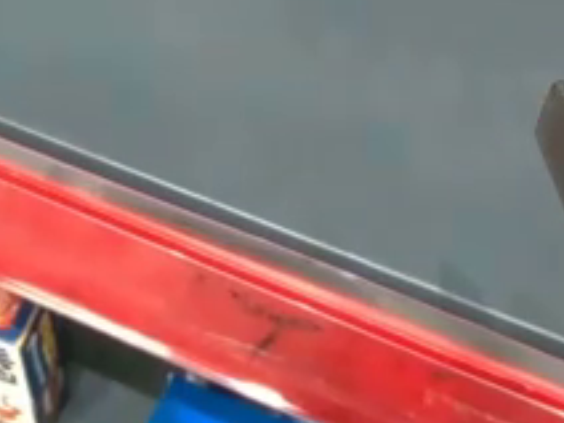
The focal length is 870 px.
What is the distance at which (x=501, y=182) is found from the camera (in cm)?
25.6

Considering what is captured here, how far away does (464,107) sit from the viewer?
27.0cm

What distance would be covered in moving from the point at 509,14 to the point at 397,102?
0.06 m

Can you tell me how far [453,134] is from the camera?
264 millimetres

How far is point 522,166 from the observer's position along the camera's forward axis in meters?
0.26

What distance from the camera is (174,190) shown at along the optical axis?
24.0 centimetres

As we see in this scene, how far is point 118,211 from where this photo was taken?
23.9 centimetres

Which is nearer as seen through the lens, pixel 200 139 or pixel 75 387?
pixel 200 139

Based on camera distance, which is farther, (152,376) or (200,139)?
(152,376)

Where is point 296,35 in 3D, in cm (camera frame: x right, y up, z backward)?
(0.4, 5.6, -27.7)

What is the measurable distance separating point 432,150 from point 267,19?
2.64 inches

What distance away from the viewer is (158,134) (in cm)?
24.9

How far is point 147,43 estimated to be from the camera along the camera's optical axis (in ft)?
0.87

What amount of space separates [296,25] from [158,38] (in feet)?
0.15

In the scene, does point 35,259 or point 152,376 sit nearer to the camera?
point 35,259

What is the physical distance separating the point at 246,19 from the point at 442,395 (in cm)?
12.6

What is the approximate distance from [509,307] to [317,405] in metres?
0.06

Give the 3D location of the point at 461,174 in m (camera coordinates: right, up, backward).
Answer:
(0.050, 0.011, -0.256)

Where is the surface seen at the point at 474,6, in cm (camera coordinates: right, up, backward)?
(6.3, 6.8, -29.4)

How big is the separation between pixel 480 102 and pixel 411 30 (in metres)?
0.03

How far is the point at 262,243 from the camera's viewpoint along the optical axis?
9.35 inches
